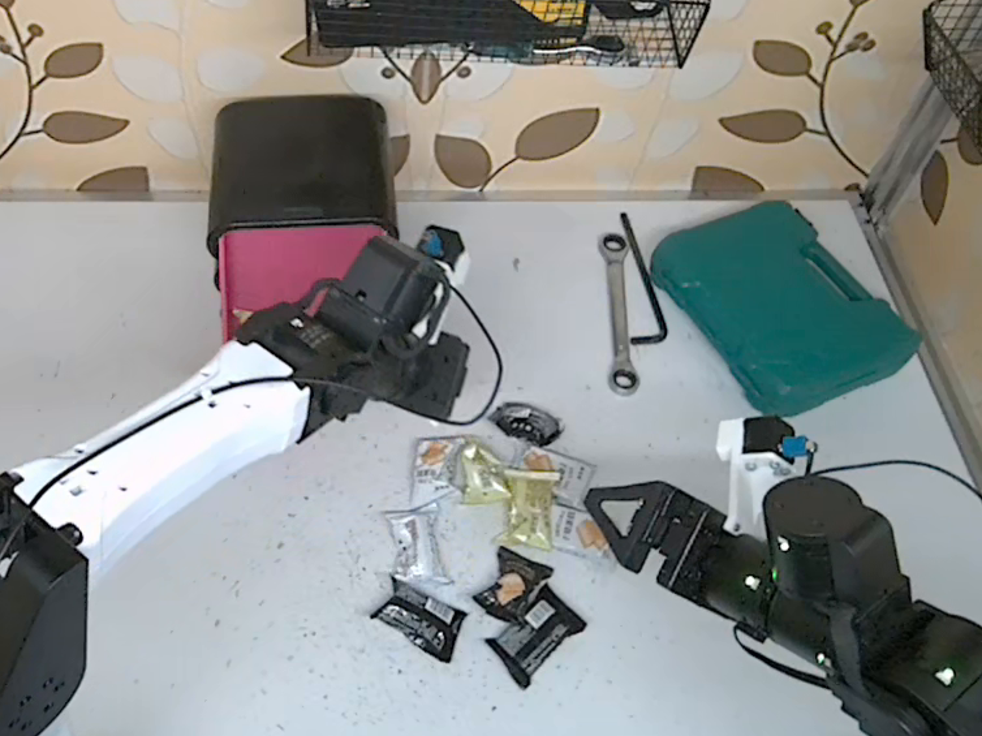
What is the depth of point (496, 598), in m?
0.87
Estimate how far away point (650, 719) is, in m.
0.84
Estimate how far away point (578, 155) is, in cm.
121.1
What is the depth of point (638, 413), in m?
1.03
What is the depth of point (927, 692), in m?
0.53
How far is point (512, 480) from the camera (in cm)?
95.1
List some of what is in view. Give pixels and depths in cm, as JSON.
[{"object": "black hex key", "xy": [624, 218], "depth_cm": 120.6}, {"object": "green plastic tool case", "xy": [791, 323], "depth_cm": 104.4}, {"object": "silver ratchet wrench", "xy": [615, 245], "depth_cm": 117.1}]
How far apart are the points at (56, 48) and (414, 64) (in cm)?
41.1
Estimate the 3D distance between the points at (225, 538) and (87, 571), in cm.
49.9
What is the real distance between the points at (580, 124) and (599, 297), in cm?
21.8
